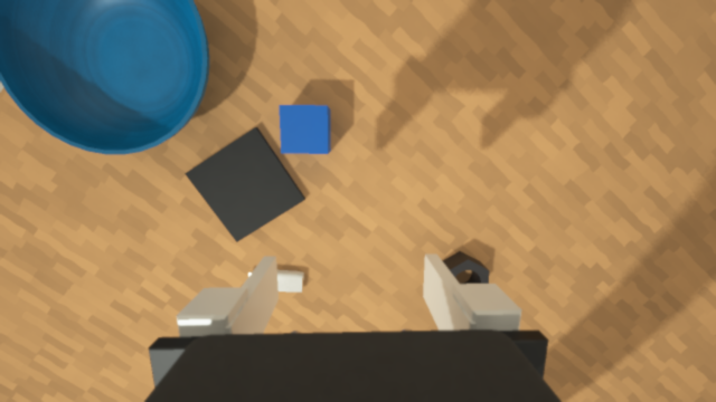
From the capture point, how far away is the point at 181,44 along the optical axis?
23.0 cm

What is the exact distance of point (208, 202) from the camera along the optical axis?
0.836 feet

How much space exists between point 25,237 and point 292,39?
29.2cm

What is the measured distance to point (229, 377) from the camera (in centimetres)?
7.1

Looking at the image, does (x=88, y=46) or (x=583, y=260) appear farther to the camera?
(x=583, y=260)

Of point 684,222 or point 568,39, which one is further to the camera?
point 684,222

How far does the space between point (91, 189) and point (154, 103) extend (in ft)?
0.319

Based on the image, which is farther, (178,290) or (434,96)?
(178,290)

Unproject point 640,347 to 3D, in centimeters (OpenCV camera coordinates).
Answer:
(28.9, 15.0, 30.6)

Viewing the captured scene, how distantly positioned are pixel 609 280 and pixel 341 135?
0.290 meters

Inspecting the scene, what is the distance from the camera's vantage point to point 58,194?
0.257 meters

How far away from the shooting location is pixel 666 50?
0.803 ft

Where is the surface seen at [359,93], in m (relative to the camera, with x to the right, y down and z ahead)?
(0.001, -0.089, 0.246)

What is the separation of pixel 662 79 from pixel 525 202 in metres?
0.147

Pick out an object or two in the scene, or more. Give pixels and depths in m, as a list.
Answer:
- bowl [105, 68]: 0.233 m
- tile [245, 184]: 0.252 m
- plug [290, 280]: 0.270 m
- block [304, 128]: 0.217 m
- nut [465, 262]: 0.259 m

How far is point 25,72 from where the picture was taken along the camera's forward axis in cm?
20.8

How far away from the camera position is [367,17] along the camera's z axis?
23.4 cm

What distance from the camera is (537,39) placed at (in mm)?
241
